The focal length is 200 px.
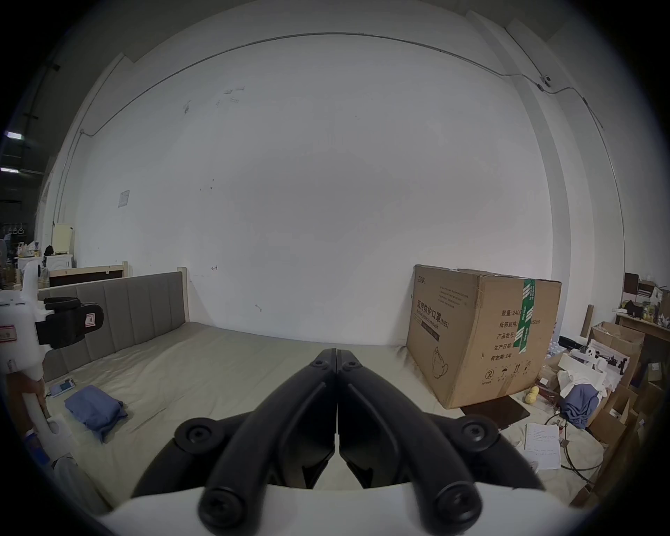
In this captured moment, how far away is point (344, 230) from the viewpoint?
111.7 cm

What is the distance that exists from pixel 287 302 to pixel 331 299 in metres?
0.264

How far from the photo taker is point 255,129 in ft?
3.574

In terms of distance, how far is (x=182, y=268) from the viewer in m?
1.136

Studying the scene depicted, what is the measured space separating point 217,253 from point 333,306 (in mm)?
819

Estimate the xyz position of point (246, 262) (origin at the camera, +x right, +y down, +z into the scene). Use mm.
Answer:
(-544, -34, 1148)

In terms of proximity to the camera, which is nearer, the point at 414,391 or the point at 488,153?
the point at 414,391

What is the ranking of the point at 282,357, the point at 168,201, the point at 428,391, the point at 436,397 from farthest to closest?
the point at 168,201 → the point at 282,357 → the point at 428,391 → the point at 436,397

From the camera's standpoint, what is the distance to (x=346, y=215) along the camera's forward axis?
1.111 metres

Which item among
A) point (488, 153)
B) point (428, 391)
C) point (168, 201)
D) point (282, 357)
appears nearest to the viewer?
point (428, 391)

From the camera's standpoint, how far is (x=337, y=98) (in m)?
1.063

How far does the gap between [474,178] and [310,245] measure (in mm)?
1200

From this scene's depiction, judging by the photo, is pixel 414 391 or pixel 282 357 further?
pixel 282 357

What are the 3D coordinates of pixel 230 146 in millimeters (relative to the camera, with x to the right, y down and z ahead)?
(-736, -861, 1100)

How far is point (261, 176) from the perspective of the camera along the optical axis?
3.646 ft

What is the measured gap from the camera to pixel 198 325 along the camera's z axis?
1.124 metres

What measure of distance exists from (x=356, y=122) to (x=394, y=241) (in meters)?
0.824

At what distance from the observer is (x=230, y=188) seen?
44.13 inches

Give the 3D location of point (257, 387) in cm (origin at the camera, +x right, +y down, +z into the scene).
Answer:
(-29.5, 45.1, 63.3)

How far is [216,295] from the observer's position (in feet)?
3.832

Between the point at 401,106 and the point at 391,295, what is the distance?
51.44 inches

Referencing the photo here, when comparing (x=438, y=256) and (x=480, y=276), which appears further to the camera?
(x=438, y=256)

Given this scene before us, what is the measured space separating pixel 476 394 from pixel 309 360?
0.755m
